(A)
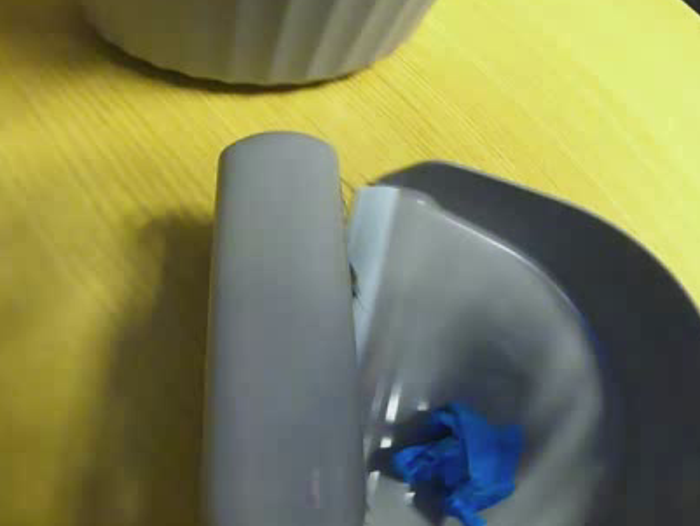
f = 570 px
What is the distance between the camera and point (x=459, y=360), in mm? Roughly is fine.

225 millimeters

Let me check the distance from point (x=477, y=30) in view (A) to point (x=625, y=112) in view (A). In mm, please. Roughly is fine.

103 millimeters

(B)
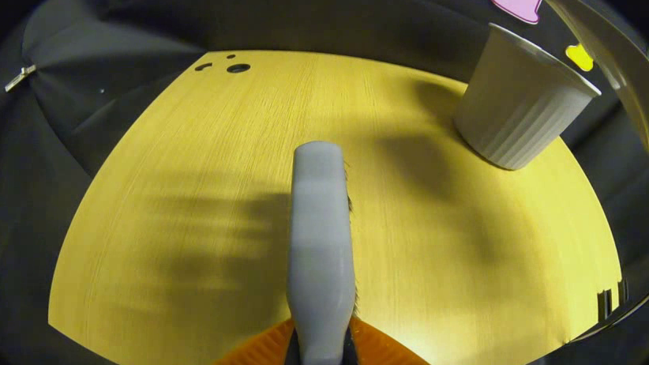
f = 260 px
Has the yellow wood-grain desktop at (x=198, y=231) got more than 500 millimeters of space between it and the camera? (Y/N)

N

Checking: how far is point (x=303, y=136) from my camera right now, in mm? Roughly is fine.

368 millimeters

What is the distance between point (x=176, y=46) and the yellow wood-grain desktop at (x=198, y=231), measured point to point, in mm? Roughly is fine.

600 millimeters

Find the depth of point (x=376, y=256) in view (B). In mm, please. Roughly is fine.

258 millimeters

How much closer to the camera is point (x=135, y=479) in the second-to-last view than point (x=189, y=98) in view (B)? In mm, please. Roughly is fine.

249 millimeters

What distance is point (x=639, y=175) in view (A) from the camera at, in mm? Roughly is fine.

282 millimeters

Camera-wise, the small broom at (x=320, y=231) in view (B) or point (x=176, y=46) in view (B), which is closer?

the small broom at (x=320, y=231) in view (B)

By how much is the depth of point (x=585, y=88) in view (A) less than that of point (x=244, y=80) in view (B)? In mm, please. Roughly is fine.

172 millimeters

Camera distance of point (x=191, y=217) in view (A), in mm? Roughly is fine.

218 millimeters

